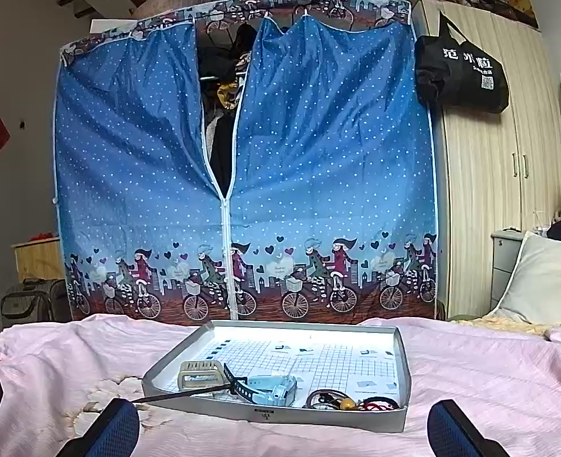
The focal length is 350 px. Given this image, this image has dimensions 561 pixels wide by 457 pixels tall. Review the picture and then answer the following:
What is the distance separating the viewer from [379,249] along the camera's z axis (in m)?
1.192

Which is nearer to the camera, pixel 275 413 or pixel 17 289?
pixel 275 413

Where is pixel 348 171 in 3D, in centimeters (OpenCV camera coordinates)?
(23.5, -20.2, 118.6)

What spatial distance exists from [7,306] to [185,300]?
3.010ft

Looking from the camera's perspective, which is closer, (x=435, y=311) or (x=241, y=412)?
(x=241, y=412)

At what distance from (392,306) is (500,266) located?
483 millimetres

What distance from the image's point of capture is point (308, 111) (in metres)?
1.225

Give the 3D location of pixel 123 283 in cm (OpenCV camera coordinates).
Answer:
(-61.9, 19.3, 125.1)

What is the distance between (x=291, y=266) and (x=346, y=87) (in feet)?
2.264

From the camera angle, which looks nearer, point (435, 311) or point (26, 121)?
point (435, 311)

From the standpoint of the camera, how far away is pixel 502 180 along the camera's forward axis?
4.002 ft

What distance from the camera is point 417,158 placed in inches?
47.00

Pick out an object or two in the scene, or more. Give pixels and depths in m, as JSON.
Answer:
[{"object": "tray", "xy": [393, 421], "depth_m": 0.320}]

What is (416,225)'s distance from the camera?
1.216 metres

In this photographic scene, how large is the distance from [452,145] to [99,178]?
4.587 feet

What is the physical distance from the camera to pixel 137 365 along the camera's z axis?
0.511 meters

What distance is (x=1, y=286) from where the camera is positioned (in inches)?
76.21

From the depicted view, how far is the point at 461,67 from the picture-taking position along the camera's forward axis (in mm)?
1050
